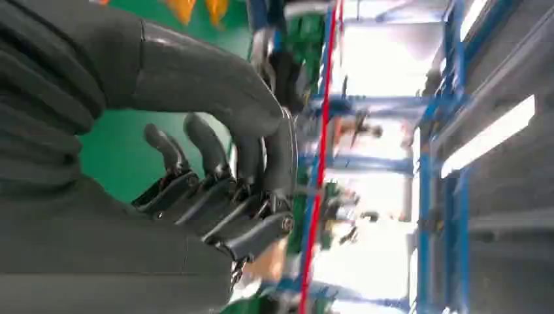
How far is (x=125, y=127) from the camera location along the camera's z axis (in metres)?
0.436

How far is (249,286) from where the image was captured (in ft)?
3.541

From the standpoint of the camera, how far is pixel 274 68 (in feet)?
3.391

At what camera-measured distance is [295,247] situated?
8.448 ft
